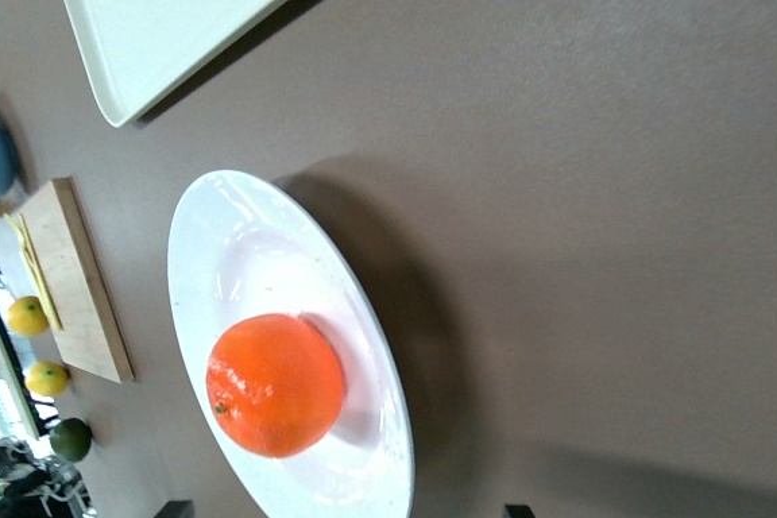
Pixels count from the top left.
Operator: A shout from the camera bounces off each object. Which of the dark green fruit near column 70, row 437 or the orange near column 274, row 383 sends its echo back slower?
A: the dark green fruit
B: the orange
Robot: A
Operator: Looking at a transparency of this image from its reverse side, is the plate near column 251, row 255 to the right or left?
A: right
B: left
Robot: A
Operator: Assuming x increases rightward, does the plate near column 251, row 255 have a smaller x-coordinate than the image's centre pixel?
A: yes
B: no
Robot: A
Operator: Measured horizontally, which is nearer the right border of the photo: the dark green fruit near column 70, row 437 or the orange near column 274, row 383?
A: the orange
B: the dark green fruit
Robot: A
Operator: In a pixel editor, which arrow, left or right, would you hold to drag a marker placed on the orange near column 274, row 383 over to the dark green fruit near column 70, row 437?
A: left
B: right
Robot: A
Operator: Someone sees this photo reflected in a mirror. Which half, right or left, should they look at to find the bamboo cutting board near column 89, row 340?
A: right
B: left
Robot: A
